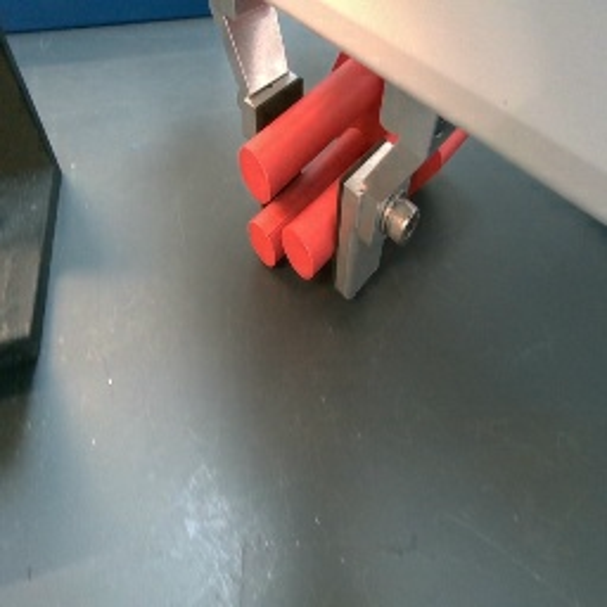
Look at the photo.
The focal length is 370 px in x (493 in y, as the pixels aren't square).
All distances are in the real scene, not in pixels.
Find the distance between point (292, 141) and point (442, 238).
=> 0.077 metres
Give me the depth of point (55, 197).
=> 0.162 metres
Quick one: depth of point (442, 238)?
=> 0.165 metres
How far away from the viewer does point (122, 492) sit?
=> 0.110 metres
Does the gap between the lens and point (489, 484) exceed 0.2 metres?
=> No
